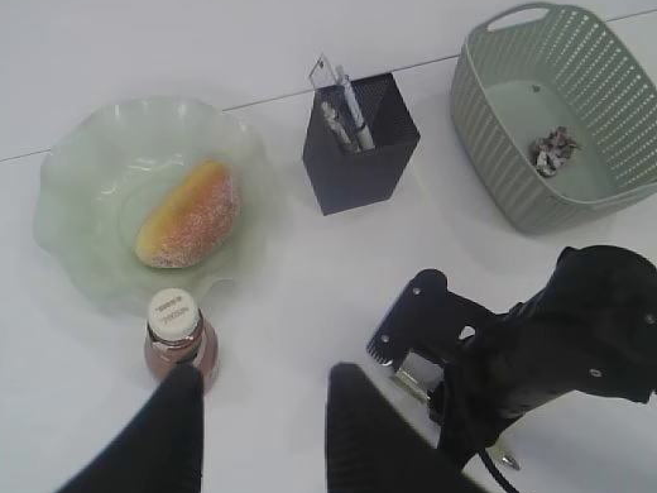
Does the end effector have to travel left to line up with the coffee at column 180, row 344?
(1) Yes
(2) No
(1)

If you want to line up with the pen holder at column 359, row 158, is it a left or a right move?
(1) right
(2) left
(1)

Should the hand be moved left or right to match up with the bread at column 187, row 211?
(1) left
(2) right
(1)

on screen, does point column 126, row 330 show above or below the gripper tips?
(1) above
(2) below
(1)

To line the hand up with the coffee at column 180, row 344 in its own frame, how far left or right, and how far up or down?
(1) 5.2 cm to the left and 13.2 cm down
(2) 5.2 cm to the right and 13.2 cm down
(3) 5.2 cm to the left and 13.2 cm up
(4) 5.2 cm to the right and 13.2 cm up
(1)

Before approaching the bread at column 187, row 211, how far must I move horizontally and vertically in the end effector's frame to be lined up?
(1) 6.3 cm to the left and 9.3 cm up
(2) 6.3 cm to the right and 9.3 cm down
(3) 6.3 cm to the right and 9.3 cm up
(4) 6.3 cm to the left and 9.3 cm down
(4)

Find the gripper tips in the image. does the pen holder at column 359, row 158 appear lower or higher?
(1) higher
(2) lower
(1)

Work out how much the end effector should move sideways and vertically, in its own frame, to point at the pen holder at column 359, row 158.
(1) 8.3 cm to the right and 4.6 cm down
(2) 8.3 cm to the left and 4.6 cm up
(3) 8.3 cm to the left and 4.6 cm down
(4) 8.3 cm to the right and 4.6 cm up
(1)

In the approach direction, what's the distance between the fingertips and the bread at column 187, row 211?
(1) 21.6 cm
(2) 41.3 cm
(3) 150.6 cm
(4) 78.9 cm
(2)

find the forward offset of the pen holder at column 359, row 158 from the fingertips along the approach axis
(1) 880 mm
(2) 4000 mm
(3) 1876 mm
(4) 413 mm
(4)

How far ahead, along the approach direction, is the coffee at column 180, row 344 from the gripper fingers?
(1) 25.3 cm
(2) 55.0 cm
(1)

